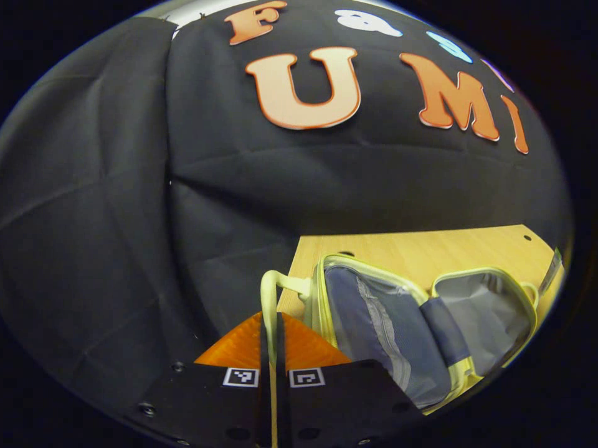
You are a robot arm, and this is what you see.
the suitcase at pixel (x=422, y=323) depth estimate (centimeters): 23.4
measured depth of the wooden desk at pixel (x=434, y=246) (centimeters): 54.4
pixel (x=259, y=237) observed depth (centimeters): 67.7
range offset pixel (x=232, y=236) behind pixel (x=395, y=317) (centimeters): 39.4
distance from camera to pixel (x=195, y=329) (centimeters): 58.4
depth at pixel (x=177, y=183) (centimeters): 55.0
